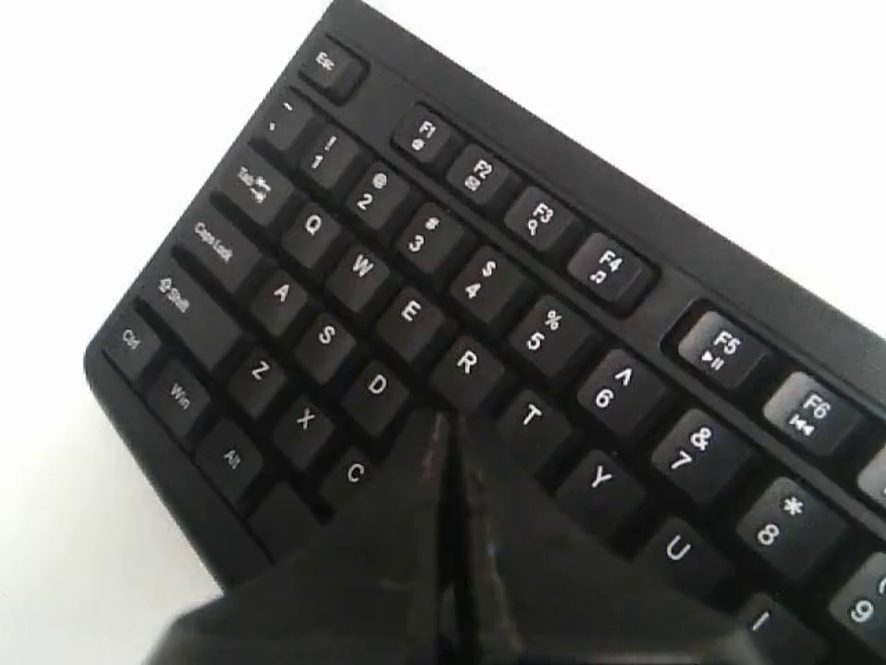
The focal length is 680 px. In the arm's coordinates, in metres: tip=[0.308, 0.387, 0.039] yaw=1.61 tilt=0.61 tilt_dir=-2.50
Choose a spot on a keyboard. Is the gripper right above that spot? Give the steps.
Keyboard: pixel (398, 245)
Spot straight below the gripper: (500, 478)
Error right in the picture: about -0.028 m
Error up in the picture: about 0.054 m
Picture right, in the arm's axes = (cos(yaw), sin(yaw)) = (cos(1.61), sin(1.61)) = (-0.039, 0.999)
Picture up, in the arm's axes = (-sin(yaw), cos(yaw)) = (-0.999, -0.039)
Move = error right * picture right + error up * picture up = -0.028 * (-0.039, 0.999) + 0.054 * (-0.999, -0.039) = (-0.053, -0.030) m
Target = tip + move = (0.308, 0.387) + (-0.053, -0.030) = (0.255, 0.357) m
Distance to move = sqrt((-0.053)^2 + (-0.030)^2) = 0.061 m
Lined up (within 0.02 m)? 0.061 >= 0.02, so no
